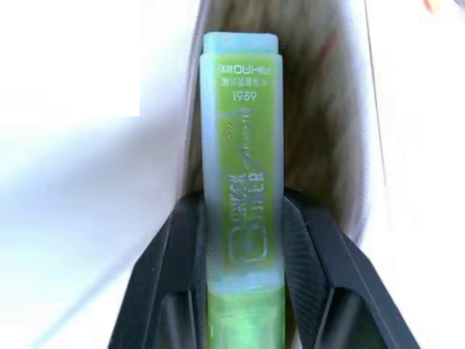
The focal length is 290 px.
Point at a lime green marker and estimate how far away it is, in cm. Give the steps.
Pixel: (240, 153)
Edge pixels: (203, 191), (283, 189)
Apparent span = √((283 − 203)² + (191 − 189)²) = 80 px
Physical span ≈ 2.4 cm
Depth = focal length × physical span ÷ apparent span = 290 × 2.4 ÷ 80 = 8.7 cm
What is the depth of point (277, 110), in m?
0.090
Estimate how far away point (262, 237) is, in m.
0.088
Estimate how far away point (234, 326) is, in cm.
8.8
